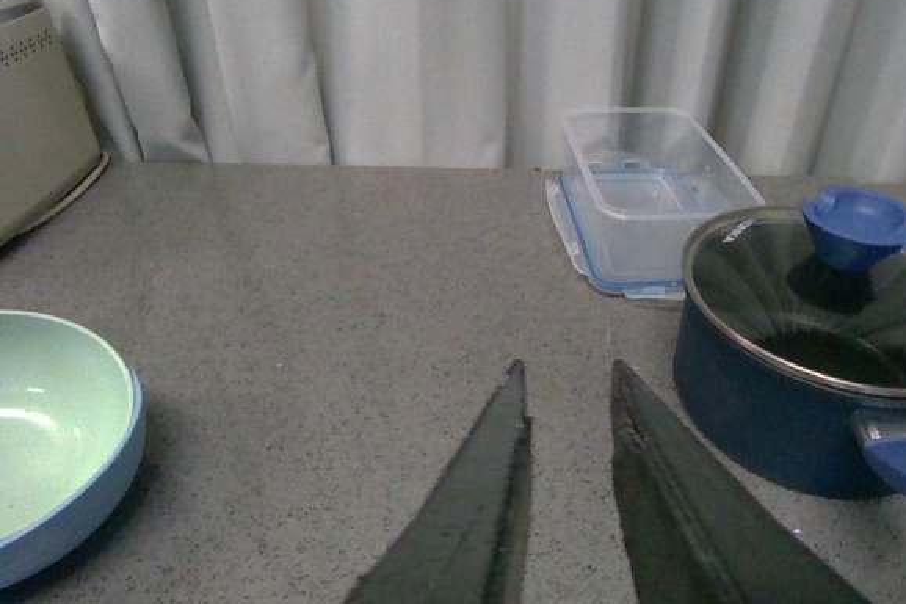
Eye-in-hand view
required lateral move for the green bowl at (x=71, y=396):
left
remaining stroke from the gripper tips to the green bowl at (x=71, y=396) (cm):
19.4
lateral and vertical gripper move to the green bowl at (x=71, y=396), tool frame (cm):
left: 26.6, then down: 19.8
